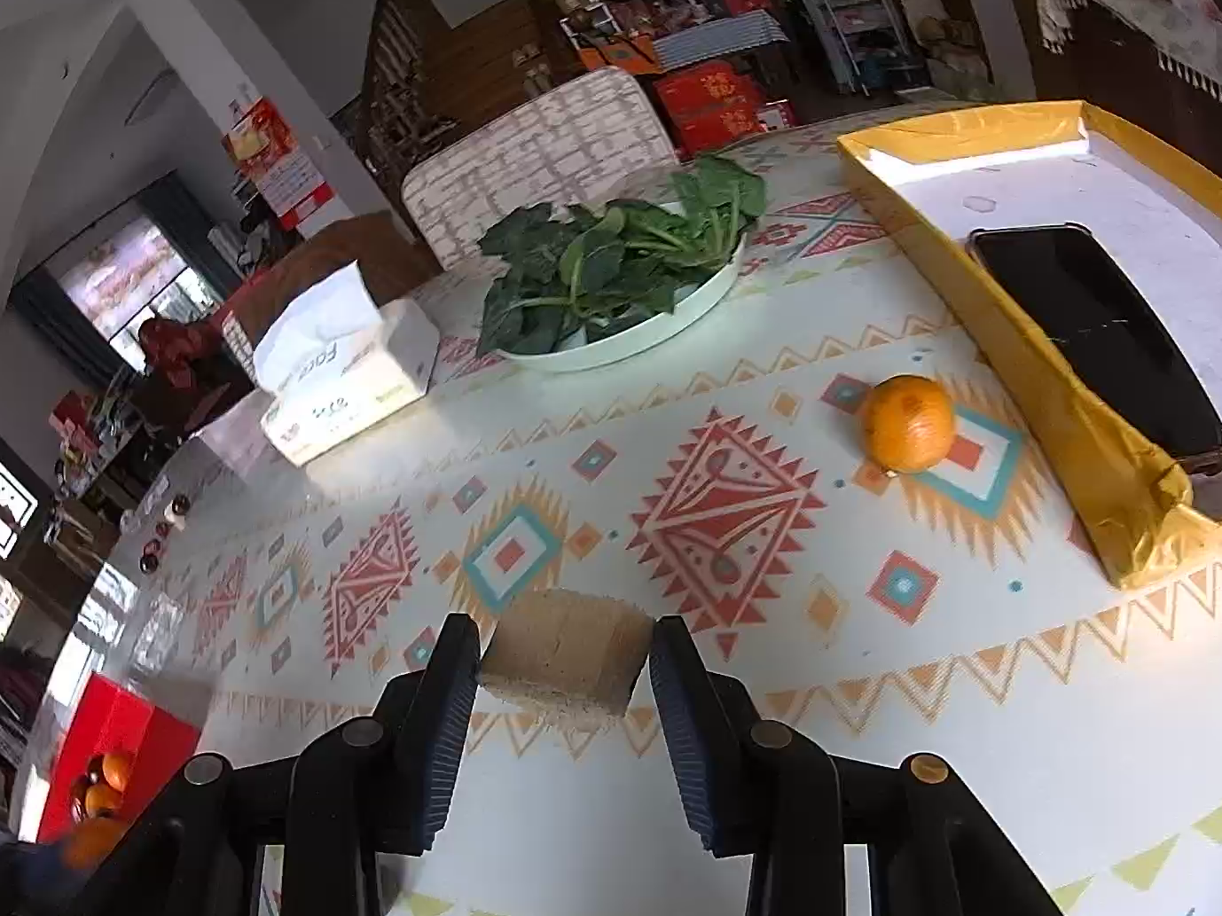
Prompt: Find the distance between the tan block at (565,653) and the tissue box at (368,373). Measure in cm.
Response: 30.5 cm

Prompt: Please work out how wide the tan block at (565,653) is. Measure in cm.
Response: 3.3 cm

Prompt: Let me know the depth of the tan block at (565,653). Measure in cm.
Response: 11.3 cm

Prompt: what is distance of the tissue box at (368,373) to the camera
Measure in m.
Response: 0.360 m

